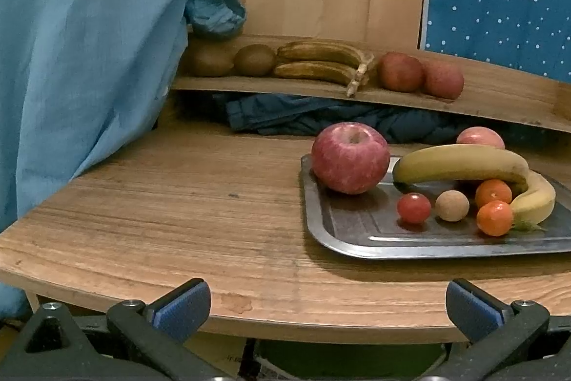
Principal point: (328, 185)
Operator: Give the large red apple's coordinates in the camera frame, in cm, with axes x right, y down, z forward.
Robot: (1.8, -3.0, 28.8)
